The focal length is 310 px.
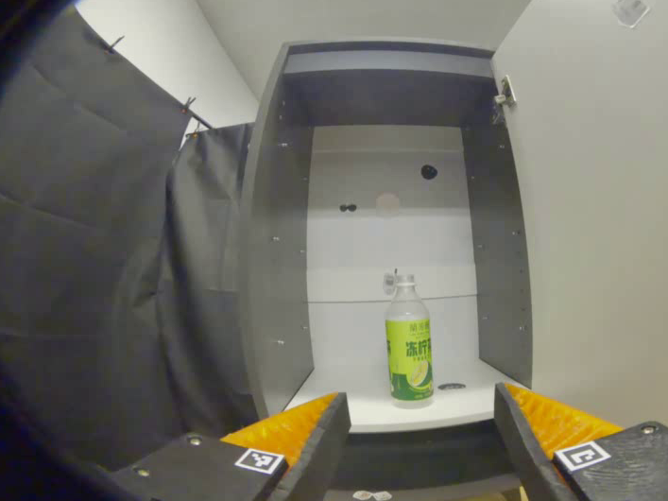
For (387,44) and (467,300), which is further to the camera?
(467,300)

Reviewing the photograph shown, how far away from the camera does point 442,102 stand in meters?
0.51

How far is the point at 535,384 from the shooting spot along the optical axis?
1.104 feet

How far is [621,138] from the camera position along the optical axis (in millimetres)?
165

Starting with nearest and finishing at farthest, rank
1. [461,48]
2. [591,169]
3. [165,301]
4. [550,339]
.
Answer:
1. [591,169]
2. [550,339]
3. [461,48]
4. [165,301]

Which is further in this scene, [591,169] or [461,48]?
[461,48]

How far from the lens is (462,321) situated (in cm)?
58.4

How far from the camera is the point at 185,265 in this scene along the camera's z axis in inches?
44.12

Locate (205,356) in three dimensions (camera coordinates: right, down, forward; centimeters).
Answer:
(-52.3, 46.0, 104.3)

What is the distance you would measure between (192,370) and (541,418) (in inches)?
48.35

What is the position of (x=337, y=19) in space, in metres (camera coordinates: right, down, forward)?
(-0.111, -1.701, 1.453)

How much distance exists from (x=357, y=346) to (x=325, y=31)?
2.16 meters

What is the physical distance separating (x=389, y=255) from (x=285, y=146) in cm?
32.9

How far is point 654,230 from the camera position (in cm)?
14.4

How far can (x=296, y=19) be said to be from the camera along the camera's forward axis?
1.46 metres

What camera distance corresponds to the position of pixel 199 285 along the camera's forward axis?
1.11 metres

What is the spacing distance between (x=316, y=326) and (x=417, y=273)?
250 mm

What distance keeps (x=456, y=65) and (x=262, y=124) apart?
0.33 m

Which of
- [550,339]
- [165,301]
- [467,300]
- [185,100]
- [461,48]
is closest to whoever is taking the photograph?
[550,339]

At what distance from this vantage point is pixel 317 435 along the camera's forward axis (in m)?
0.12

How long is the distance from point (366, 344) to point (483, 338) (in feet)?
0.80

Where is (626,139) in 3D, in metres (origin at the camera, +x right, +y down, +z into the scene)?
(0.257, -0.116, 0.158)

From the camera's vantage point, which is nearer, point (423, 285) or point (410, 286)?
point (410, 286)
